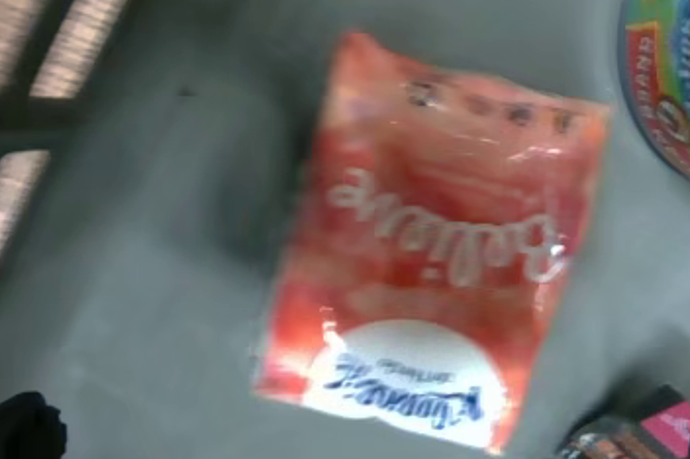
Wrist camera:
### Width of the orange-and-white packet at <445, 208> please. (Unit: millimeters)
49mm

